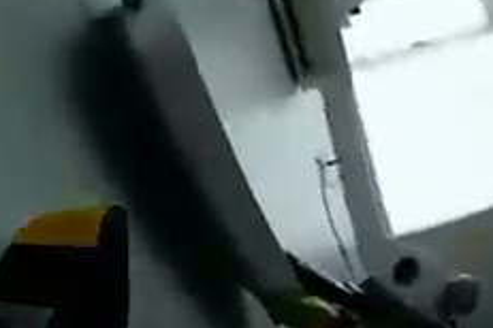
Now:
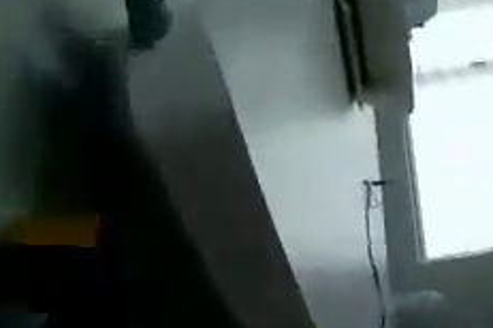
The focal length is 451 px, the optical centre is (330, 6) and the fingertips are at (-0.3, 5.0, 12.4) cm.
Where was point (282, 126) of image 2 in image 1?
[238, 116]
